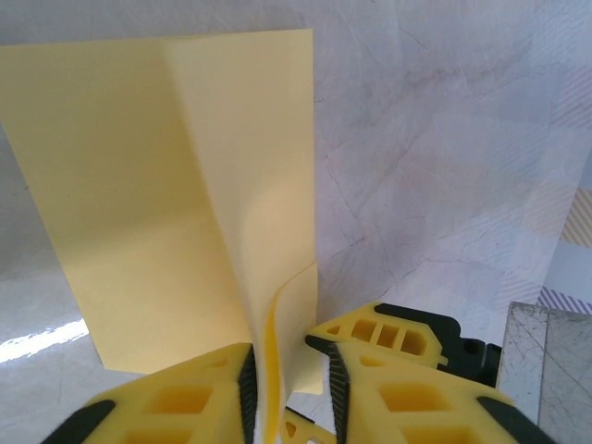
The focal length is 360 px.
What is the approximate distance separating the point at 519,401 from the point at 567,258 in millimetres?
643

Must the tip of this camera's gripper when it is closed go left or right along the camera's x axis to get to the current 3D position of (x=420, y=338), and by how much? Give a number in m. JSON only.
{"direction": "right", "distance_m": 0.057}

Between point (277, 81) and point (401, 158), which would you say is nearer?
point (277, 81)

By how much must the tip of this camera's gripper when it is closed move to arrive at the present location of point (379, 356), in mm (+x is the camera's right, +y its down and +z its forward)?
(18, -6, -14)

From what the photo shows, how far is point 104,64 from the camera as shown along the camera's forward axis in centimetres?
9.3

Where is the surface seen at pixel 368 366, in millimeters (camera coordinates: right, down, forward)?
(16, 29, 74)

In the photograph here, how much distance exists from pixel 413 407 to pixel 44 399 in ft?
0.35

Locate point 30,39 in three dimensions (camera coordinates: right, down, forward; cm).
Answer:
(-5.9, -4.2, 8.2)

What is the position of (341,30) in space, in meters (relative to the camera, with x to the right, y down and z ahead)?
(0.020, -0.075, 0.140)

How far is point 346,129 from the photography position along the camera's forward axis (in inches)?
6.29

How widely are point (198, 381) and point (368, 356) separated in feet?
0.12

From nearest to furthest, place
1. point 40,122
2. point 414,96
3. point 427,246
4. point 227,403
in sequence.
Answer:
point 227,403 → point 40,122 → point 414,96 → point 427,246

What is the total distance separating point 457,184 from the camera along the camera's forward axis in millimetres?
250

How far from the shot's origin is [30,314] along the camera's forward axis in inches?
3.91

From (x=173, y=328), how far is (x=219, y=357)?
0.195 feet

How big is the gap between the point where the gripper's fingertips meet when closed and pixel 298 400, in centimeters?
12.8

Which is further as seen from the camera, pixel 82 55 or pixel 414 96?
pixel 414 96

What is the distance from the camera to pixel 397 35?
16.2cm

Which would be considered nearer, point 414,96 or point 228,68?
point 228,68

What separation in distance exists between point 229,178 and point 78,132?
0.05 meters

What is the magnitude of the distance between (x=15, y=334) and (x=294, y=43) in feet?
0.41

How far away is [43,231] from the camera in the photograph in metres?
0.10

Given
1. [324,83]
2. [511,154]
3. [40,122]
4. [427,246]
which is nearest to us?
[40,122]

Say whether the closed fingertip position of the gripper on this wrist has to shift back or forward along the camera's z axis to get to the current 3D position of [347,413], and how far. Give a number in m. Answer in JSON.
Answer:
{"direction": "back", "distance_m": 0.026}

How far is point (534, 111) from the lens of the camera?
30.4 centimetres

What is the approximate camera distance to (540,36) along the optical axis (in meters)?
0.27

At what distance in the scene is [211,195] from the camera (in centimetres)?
12.3
